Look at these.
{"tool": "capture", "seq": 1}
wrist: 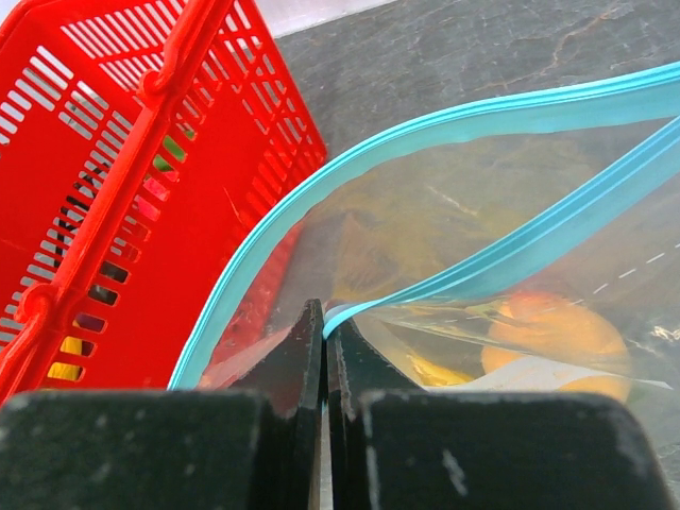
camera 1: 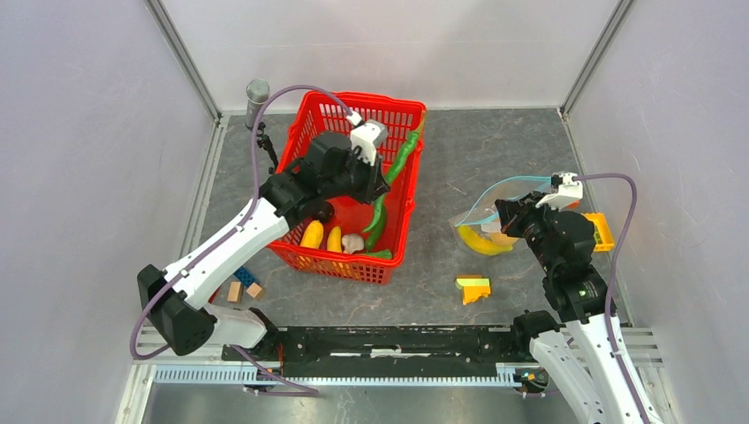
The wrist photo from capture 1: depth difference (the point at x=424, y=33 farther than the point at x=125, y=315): 0.25 m.
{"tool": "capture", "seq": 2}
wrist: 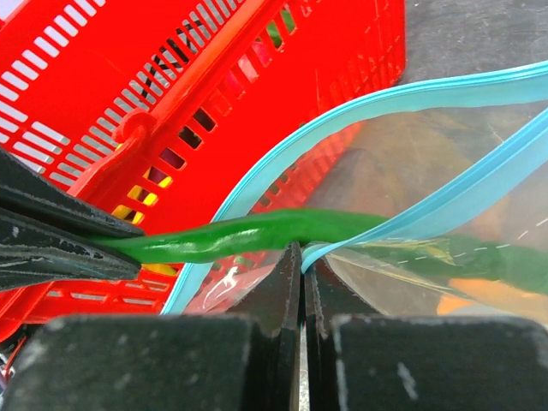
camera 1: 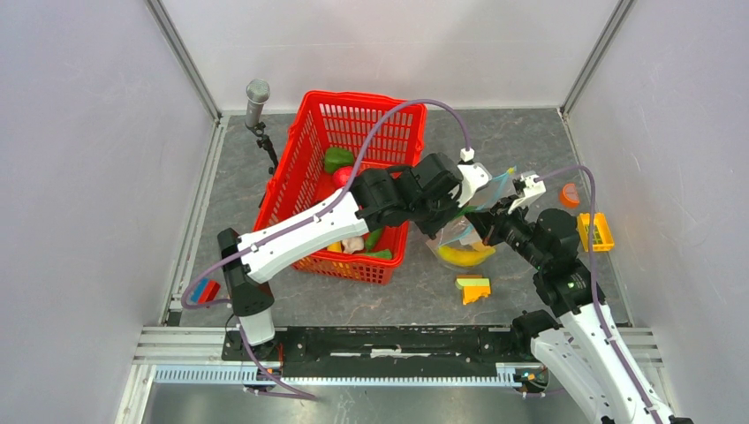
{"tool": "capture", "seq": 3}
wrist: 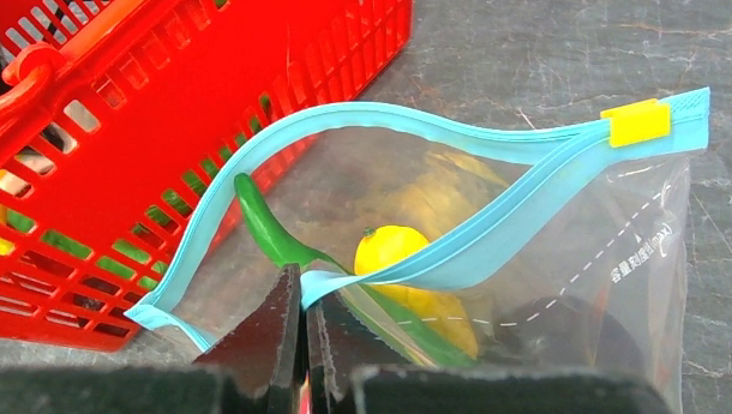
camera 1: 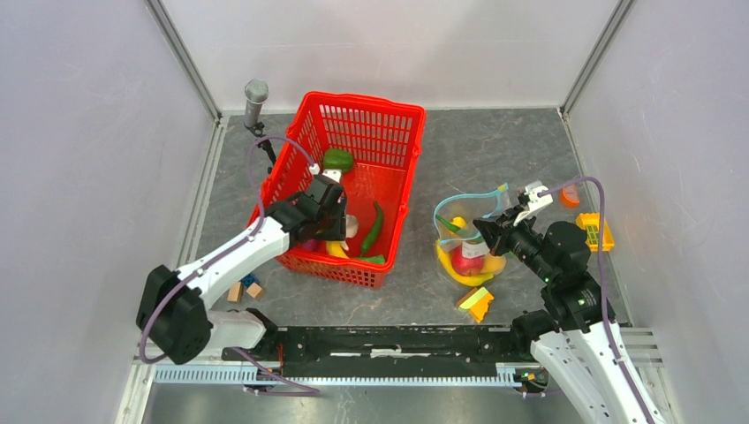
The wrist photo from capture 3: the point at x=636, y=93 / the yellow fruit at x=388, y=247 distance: 0.28 m.
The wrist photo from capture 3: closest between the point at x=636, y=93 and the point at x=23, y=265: The point at x=23, y=265.
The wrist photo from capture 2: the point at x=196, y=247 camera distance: 0.16 m.
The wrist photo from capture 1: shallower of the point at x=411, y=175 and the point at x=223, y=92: The point at x=223, y=92.
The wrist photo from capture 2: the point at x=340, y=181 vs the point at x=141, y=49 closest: The point at x=340, y=181.
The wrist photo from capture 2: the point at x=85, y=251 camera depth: 0.13 m.
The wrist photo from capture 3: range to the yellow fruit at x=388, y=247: 0.26 m.
